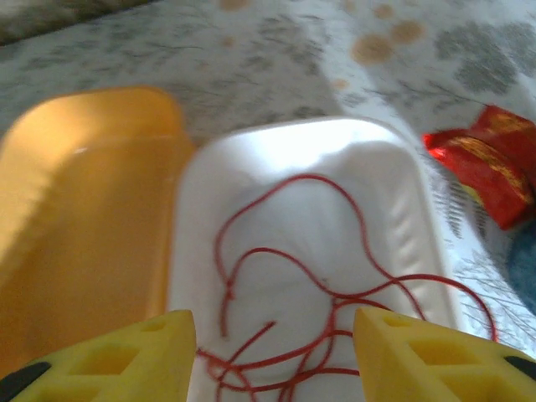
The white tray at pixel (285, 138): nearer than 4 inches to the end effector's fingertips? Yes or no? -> no
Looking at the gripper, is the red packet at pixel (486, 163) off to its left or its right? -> right
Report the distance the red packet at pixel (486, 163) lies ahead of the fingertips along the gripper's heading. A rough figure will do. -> About 6 inches, forward only.
